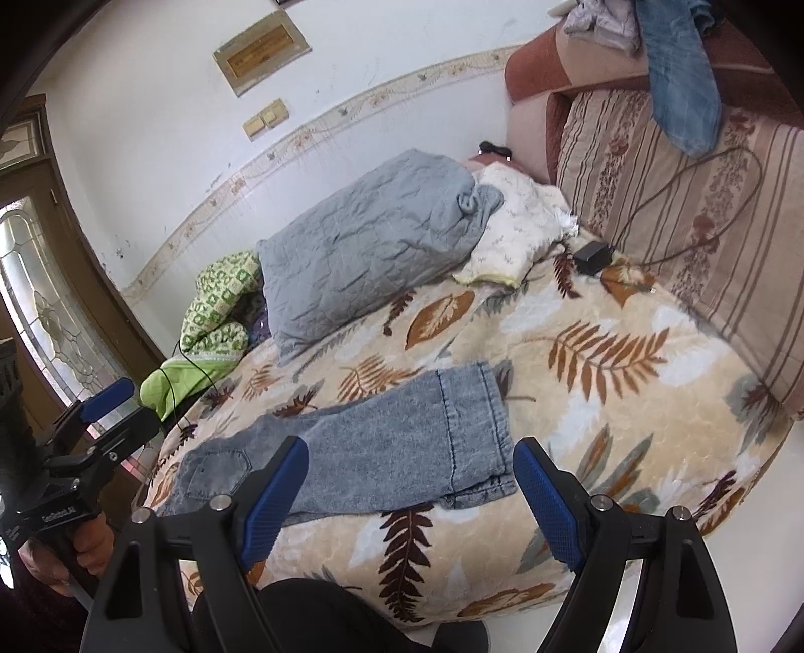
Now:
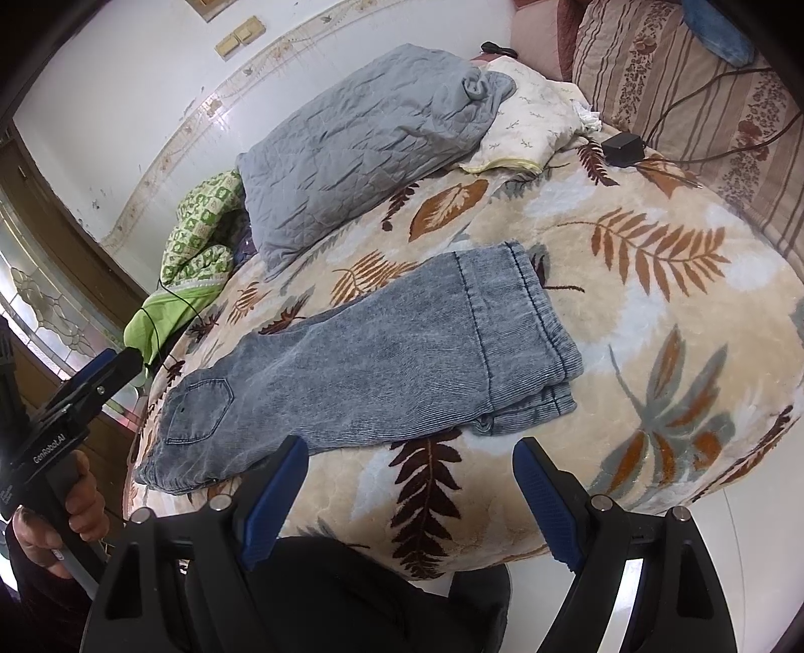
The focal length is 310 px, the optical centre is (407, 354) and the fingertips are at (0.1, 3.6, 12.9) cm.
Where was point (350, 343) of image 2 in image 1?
[354, 436]
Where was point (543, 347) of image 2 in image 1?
[494, 448]
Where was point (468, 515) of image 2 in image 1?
[436, 564]
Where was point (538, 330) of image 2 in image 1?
[493, 434]
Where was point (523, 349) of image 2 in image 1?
[481, 448]
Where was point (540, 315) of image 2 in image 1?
[496, 422]
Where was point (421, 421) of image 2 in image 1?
[404, 497]
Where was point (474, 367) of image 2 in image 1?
[444, 461]
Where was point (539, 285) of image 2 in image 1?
[500, 397]
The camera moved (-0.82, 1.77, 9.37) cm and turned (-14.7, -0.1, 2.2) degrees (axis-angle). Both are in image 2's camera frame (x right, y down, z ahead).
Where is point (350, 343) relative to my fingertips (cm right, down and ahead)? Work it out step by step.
Match in image 1: (354, 436)
Lens distortion: too large to triangulate
Depth by eye ≈ 30.8 cm
Right of the camera = (x − centre x) × depth / focal length = (350 − 407) × 30.8 / 310 = -5.7 cm
Down from the camera = (y − centre y) × depth / focal length = (343 − 354) × 30.8 / 310 = -1.1 cm
Offset = (right, down, depth) − fingertips = (-5.7, -1.1, 30.8) − (0.1, 3.6, 12.9) = (-5.8, -4.7, 17.9) cm
Between the fingers? no
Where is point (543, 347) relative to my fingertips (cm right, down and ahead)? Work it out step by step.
Match in image 1: (494, 448)
Lens distortion: small
Corrected for the turn = (494, 448) rotated by (14.7, 0.1, -2.2) degrees = (493, 363)
Shift in x = 493 − 543 = -50 px
Pixels from centre = 493 − 407 = 86 px
Depth = (focal length × move right − pixels from centre × move ahead) / shift = (310 × (-0.82) − 86 × 9.37) / (-50) = (-254.2 − 805.82) / (-50) = -1060.02 / (-50) = 21.2 cm
Right of the camera ≈ 10.0 cm
Down from the camera ≈ -0.5 cm
Offset = (right, down, depth) − fingertips = (10.0, -0.5, 21.2) − (0.1, 3.6, 12.9) = (9.9, -4.1, 8.3) cm
Between the fingers? no
